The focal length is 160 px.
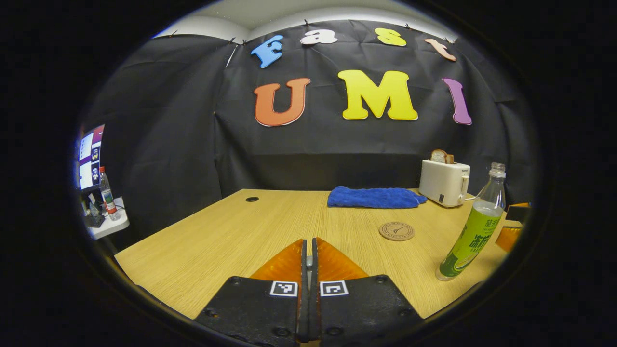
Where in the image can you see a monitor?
(90,156)

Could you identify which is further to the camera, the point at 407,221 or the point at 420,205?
the point at 420,205

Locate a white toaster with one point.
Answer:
[444, 181]

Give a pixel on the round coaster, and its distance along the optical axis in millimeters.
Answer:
(396, 231), 286 millimeters

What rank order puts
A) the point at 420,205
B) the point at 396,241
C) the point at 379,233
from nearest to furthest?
1. the point at 396,241
2. the point at 379,233
3. the point at 420,205

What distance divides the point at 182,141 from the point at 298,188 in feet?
2.225

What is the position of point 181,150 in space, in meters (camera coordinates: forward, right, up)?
(0.593, -0.659, 0.148)

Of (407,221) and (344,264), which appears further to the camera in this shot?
(407,221)

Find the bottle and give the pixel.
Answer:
(475,231)

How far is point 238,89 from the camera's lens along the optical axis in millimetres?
699

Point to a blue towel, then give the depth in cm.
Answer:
[376,197], 47.5 cm

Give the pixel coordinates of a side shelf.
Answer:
(108, 226)

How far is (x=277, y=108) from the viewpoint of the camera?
2.200 ft

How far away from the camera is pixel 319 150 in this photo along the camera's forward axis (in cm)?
63.3

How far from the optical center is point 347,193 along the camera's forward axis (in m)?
0.549

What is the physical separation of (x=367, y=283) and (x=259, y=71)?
40.52 inches

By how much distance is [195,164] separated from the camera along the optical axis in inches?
26.38

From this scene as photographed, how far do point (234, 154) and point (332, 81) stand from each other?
65.2 centimetres

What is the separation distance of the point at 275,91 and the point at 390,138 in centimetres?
60.3

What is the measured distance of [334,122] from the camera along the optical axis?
1.975 ft

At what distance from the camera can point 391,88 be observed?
490mm

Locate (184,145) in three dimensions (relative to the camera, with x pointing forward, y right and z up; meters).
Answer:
(0.606, -0.648, 0.178)

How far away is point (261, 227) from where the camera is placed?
36.1 centimetres
